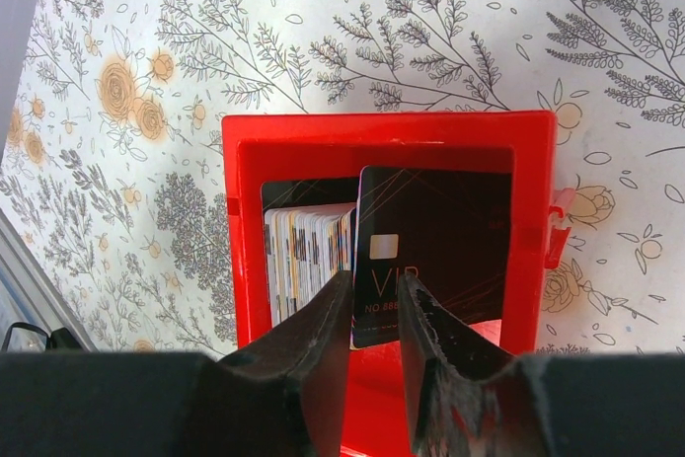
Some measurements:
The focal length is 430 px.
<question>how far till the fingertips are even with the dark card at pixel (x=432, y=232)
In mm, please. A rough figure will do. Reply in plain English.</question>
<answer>Looking down the gripper's axis, the fingertips are behind the dark card at pixel (x=432, y=232) by 12mm.</answer>
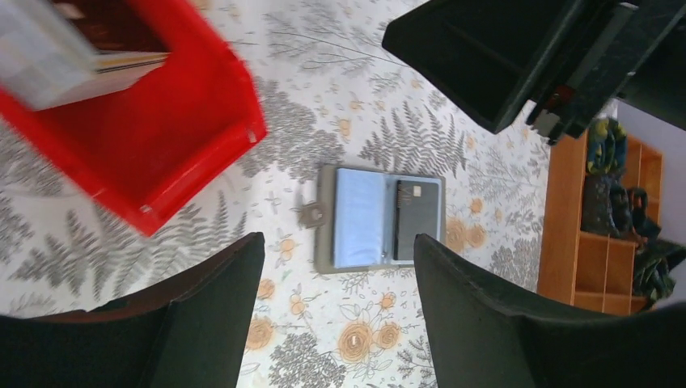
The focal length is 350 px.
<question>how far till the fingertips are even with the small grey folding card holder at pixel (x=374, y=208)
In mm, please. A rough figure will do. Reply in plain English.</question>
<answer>Looking down the gripper's axis, the fingertips are behind the small grey folding card holder at pixel (x=374, y=208) by 138mm.</answer>
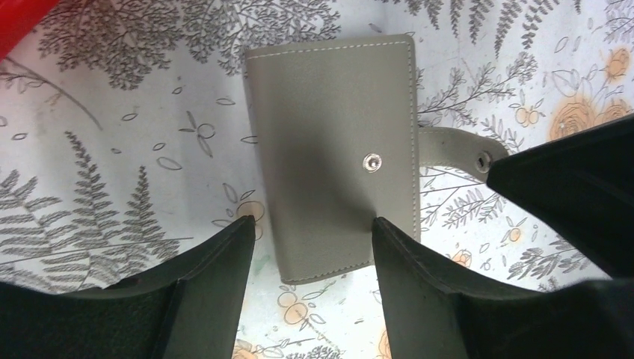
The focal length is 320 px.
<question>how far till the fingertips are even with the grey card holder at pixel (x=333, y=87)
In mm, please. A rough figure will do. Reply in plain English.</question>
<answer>Looking down the gripper's axis, the fingertips are behind the grey card holder by 33mm.</answer>
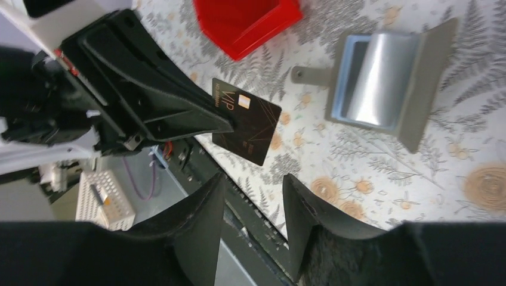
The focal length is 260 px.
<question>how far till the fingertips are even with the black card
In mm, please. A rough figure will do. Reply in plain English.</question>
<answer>Looking down the gripper's axis, the fingertips are behind the black card by 60mm.</answer>
